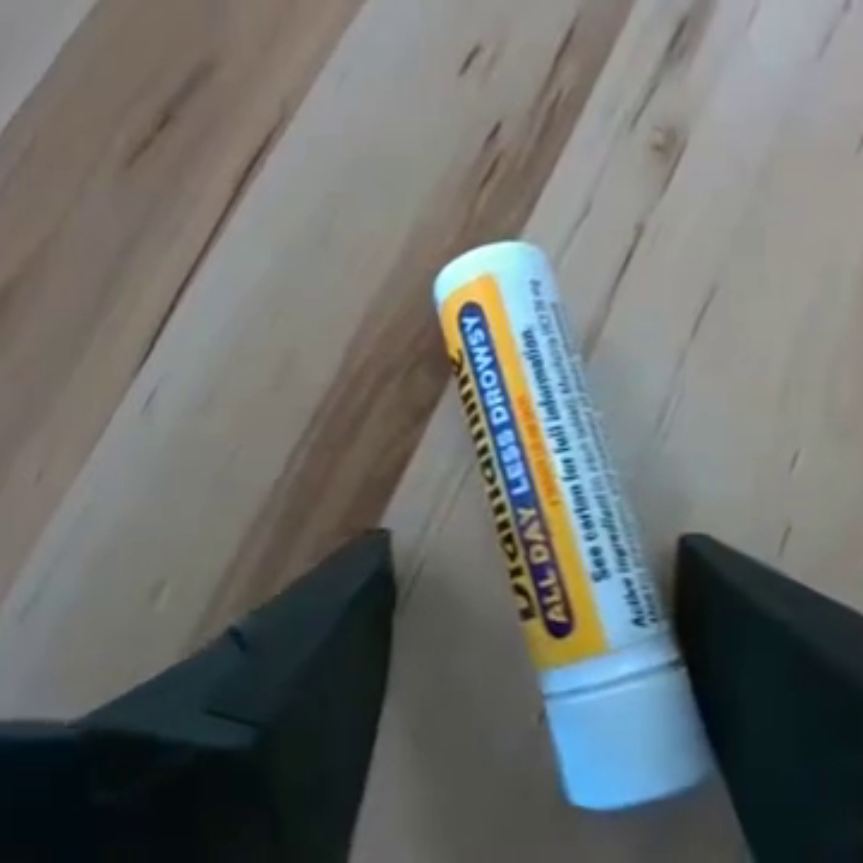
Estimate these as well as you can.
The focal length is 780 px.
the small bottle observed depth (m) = 0.093
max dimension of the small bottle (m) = 0.073
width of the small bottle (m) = 0.017
